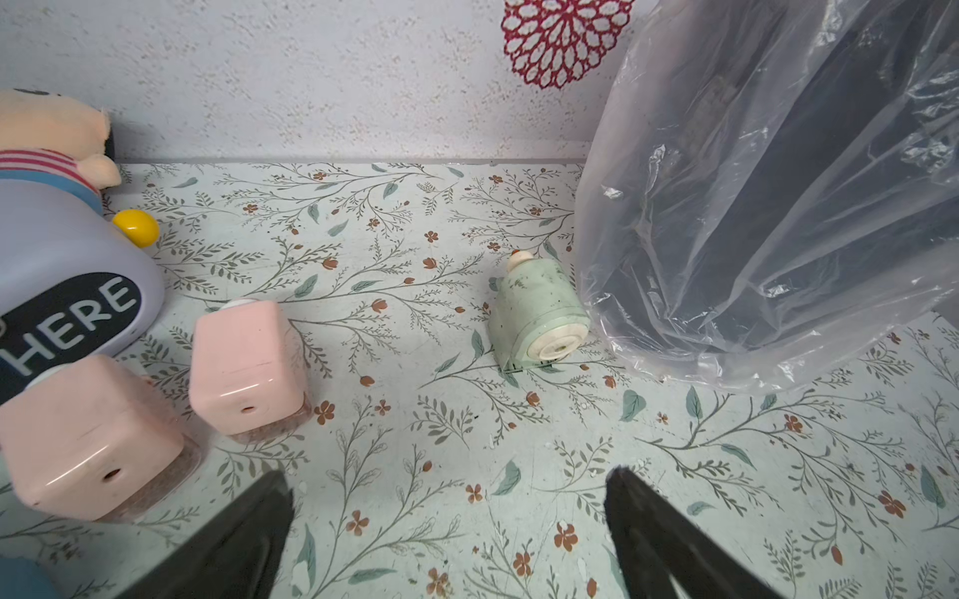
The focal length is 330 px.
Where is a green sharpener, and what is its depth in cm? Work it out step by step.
Location: (534, 311)
Edges: (513, 253), (551, 362)
Size in the image = √((551 - 513)² + (362 - 253)²) = 115 px
True size ≈ 8.8 cm
Distance from the camera = focal length × true size / size in the image = 330 × 8.8 / 115 = 25.3 cm
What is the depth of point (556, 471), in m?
0.256
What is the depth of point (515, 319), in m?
0.258
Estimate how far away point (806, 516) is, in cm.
25.4
